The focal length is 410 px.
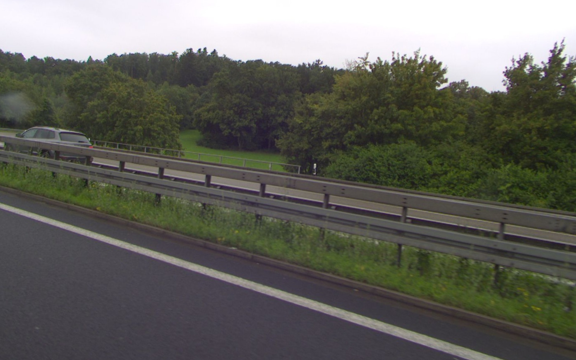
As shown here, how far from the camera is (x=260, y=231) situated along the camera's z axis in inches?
284

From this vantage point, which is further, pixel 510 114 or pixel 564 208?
pixel 510 114

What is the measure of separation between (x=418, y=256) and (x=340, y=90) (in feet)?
77.9

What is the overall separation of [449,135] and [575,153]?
19.9ft

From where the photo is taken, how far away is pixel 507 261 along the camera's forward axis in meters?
5.65

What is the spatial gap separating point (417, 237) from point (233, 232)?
3.03m

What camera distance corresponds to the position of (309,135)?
32382 millimetres

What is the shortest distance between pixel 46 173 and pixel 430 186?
18973 mm

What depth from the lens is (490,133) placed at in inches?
933

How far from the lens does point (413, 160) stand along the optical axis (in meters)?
23.3

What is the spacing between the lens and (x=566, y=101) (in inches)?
826

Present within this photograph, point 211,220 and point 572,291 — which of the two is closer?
point 572,291

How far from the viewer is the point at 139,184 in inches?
347

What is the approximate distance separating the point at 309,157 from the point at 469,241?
2507 centimetres

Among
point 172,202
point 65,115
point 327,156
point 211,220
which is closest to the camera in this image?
point 211,220

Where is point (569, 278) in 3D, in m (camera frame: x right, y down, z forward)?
(3.46, 1.17, 5.36)

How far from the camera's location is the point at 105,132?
133 feet

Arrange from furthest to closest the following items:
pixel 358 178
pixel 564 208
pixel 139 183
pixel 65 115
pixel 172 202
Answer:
pixel 65 115 > pixel 358 178 > pixel 564 208 > pixel 172 202 > pixel 139 183

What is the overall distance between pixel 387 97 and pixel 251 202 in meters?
20.0

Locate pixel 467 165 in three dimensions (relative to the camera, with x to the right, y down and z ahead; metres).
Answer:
(9.42, -0.76, 22.23)

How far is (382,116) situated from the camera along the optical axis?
28.7 m

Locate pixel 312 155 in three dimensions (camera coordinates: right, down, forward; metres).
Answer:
(1.84, -1.82, 32.02)

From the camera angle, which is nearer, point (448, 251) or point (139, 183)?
point (448, 251)
